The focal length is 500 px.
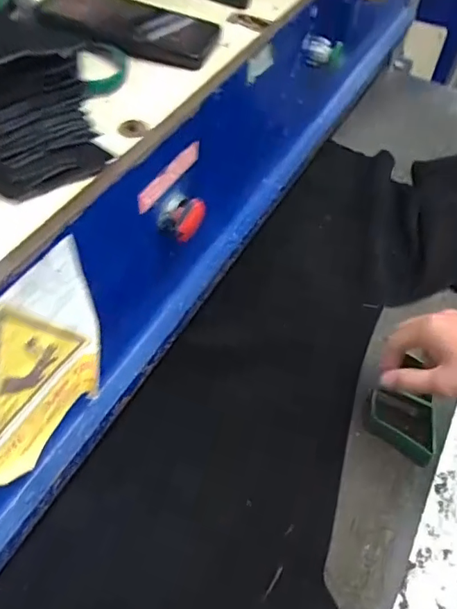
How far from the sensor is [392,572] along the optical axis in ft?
1.57

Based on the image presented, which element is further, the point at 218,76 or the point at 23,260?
the point at 218,76

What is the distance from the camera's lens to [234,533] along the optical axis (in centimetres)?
52.7

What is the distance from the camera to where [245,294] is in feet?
2.14

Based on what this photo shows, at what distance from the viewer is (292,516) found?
0.54 meters

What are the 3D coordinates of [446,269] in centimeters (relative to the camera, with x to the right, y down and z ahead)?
(30.4, -4.8, 70.0)

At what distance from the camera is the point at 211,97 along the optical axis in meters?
0.40

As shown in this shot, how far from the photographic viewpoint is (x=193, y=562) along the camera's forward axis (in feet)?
1.67

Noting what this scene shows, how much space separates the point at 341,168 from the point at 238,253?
28.6 centimetres

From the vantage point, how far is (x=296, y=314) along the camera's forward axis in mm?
655

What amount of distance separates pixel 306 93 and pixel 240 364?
0.34 metres

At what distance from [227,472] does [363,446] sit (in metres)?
0.15

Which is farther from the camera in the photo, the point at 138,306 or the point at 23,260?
the point at 138,306

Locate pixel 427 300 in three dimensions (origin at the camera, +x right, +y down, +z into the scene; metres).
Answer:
(0.270, -0.005, 0.682)

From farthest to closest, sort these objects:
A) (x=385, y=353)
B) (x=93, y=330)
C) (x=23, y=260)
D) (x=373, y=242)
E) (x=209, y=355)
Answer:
(x=373, y=242) → (x=209, y=355) → (x=385, y=353) → (x=93, y=330) → (x=23, y=260)

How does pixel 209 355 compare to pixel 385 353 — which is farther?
pixel 209 355

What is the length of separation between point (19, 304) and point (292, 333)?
412 millimetres

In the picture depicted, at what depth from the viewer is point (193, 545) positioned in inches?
20.37

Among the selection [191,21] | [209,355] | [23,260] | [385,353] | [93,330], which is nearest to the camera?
[23,260]

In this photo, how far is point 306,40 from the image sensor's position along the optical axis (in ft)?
1.80

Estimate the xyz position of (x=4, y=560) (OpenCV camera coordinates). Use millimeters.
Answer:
(-174, 198, 387)

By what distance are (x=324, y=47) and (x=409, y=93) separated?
1.768ft

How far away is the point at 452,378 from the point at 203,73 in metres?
0.34
